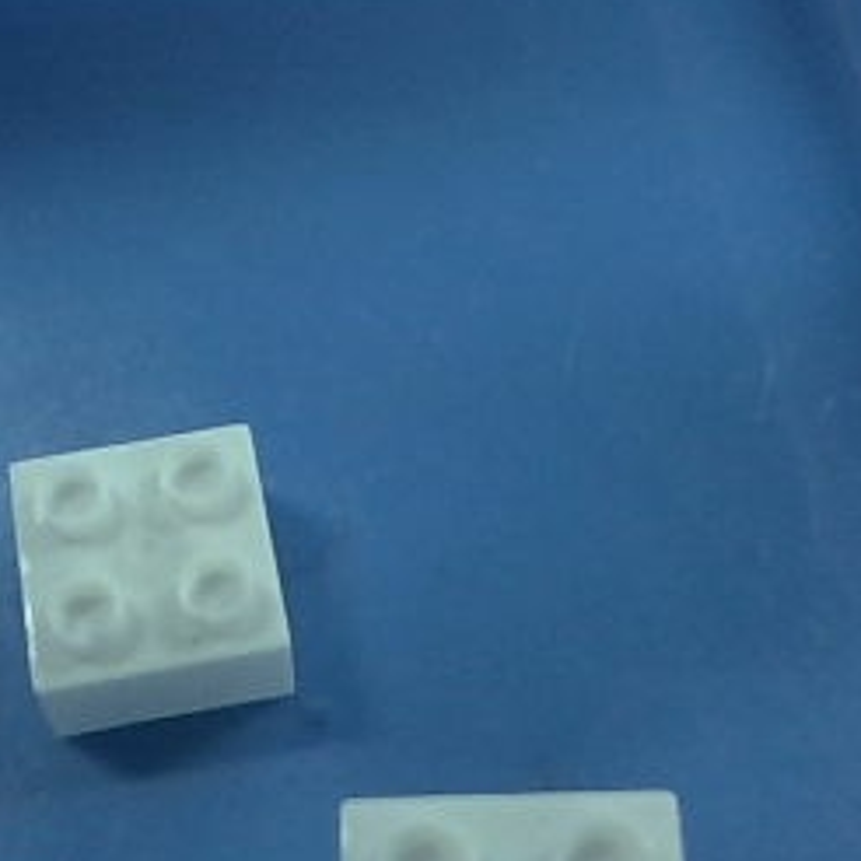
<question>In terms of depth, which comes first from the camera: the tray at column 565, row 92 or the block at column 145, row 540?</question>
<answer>block</answer>
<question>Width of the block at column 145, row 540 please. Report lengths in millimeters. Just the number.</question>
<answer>32</answer>
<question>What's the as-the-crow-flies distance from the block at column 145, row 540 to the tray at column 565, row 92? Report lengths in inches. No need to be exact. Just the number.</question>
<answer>4</answer>
